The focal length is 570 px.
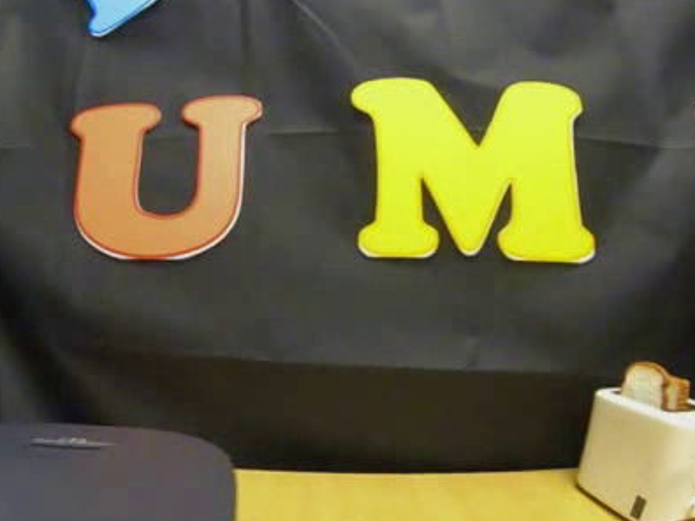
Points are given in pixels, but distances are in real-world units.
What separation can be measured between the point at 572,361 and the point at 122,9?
96.7cm

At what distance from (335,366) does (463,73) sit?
1.686ft

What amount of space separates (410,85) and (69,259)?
587 millimetres

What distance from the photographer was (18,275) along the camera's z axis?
0.75 metres

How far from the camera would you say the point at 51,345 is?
2.451ft

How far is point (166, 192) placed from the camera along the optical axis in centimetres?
79.4

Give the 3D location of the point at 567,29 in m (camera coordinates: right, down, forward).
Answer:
(0.371, -0.412, 0.763)

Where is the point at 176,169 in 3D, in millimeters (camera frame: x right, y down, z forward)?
(-248, -159, 802)

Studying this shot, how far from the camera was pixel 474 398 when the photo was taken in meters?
0.76

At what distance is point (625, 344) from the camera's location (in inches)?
29.18

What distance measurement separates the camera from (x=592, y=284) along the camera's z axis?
74.4 cm

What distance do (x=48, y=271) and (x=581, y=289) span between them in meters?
0.79

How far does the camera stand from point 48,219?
2.539ft

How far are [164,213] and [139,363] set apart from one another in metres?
0.26

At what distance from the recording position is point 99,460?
0.28 metres

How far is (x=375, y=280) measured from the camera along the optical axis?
0.77m

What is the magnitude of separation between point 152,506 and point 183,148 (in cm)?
67.9

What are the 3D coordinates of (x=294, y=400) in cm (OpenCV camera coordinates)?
(-7.0, 22.1, 75.6)
